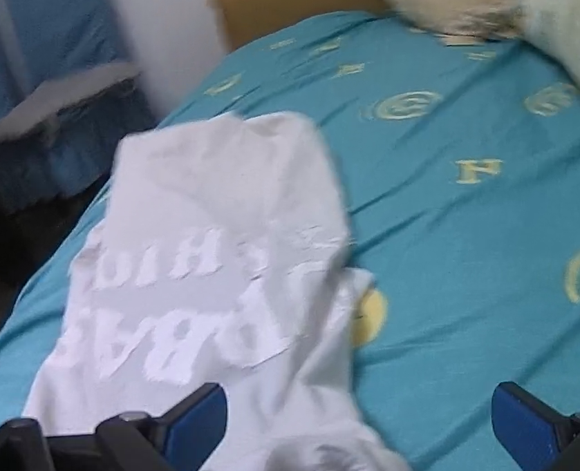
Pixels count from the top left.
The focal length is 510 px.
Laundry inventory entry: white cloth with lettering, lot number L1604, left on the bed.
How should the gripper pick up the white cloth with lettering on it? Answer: Pinch a raised fold and lift gently
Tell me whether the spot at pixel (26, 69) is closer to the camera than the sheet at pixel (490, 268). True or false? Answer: false
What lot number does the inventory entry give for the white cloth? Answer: The lot number given is L1604.
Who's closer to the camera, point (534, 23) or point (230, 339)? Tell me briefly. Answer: Should be point (230, 339).
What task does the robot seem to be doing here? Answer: Picking up or folding a white garment
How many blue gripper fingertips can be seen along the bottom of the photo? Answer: Two blue gripper fingertips can be seen.
